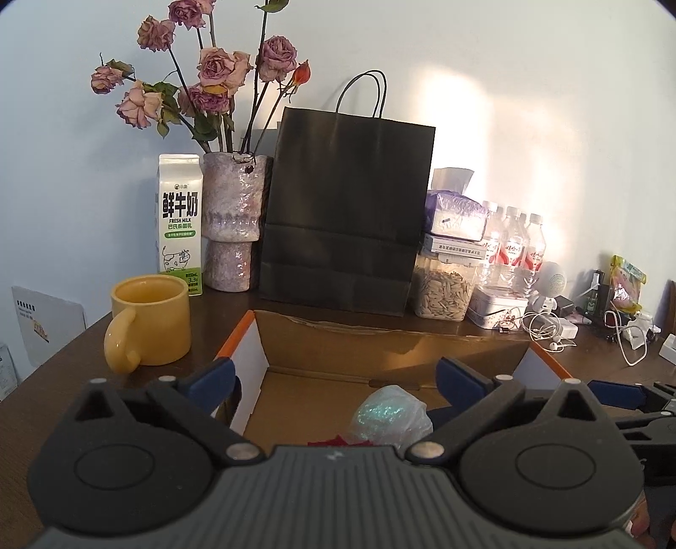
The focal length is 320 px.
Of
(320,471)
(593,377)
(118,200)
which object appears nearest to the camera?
(320,471)

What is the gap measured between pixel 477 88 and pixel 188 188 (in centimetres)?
58.2

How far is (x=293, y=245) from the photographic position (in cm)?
50.8

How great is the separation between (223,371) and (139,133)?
0.68 m

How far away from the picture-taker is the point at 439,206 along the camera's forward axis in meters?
0.46

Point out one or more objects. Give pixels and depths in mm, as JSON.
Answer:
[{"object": "milk carton", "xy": [180, 224], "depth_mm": 442}, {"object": "open cardboard box", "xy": [380, 338], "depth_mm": 320}, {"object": "black paper bag", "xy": [344, 210], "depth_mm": 494}, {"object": "seed jar", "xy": [443, 290], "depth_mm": 520}, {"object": "yellow mug", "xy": [148, 320], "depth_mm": 277}]

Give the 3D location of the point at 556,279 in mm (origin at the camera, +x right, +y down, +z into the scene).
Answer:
(487, -4, 573)

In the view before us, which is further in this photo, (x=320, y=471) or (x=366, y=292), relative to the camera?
(x=366, y=292)

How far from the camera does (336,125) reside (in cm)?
46.5

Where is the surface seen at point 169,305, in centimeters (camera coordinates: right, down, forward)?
(-17.0, 2.5, 29.2)

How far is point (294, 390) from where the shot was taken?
1.004ft

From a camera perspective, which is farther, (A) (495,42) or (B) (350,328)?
(A) (495,42)

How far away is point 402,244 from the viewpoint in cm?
50.0

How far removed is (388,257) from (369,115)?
27.8 cm

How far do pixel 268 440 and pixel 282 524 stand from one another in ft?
0.73

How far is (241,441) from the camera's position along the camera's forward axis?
0.06 metres

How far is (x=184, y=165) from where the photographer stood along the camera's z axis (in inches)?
16.99

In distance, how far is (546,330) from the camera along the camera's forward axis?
1.675 ft
